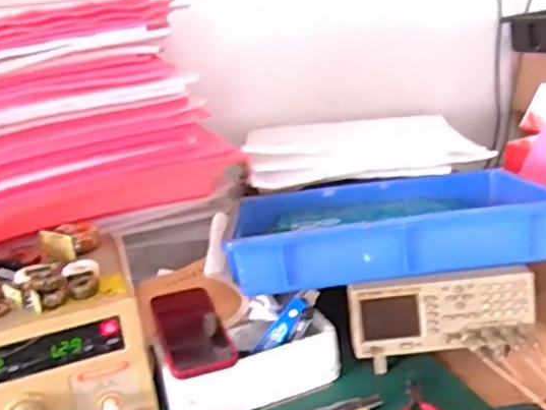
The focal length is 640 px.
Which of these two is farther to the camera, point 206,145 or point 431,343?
point 206,145

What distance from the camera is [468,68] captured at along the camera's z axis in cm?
140.1

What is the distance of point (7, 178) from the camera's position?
0.897m

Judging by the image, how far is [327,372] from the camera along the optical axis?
0.794 meters

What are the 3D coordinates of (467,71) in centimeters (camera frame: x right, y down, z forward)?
(43.4, -29.8, 140.3)

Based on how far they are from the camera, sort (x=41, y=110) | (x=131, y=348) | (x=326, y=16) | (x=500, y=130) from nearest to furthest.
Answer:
(x=131, y=348), (x=41, y=110), (x=326, y=16), (x=500, y=130)

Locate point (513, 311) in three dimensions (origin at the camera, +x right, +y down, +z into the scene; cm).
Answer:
(28.1, 12.4, 73.8)

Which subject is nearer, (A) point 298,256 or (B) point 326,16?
(A) point 298,256

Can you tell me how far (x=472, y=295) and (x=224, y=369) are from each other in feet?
0.989

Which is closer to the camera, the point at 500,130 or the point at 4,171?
the point at 4,171

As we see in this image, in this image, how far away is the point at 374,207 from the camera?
0.981 meters

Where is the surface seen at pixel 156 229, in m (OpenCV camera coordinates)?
(-0.178, 0.037, 0.981)

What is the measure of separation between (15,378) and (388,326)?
0.457m

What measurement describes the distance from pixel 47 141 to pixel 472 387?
638mm

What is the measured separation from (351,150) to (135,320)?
1.594 ft

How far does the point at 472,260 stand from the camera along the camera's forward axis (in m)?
0.749

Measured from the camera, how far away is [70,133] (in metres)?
0.883

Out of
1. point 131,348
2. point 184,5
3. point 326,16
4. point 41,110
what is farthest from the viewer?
point 326,16

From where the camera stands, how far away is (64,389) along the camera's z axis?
0.702 m

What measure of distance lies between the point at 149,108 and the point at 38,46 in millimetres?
169

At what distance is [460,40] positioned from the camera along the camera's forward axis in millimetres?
1376

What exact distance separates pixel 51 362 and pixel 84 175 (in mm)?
333

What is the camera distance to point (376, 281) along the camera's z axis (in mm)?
754
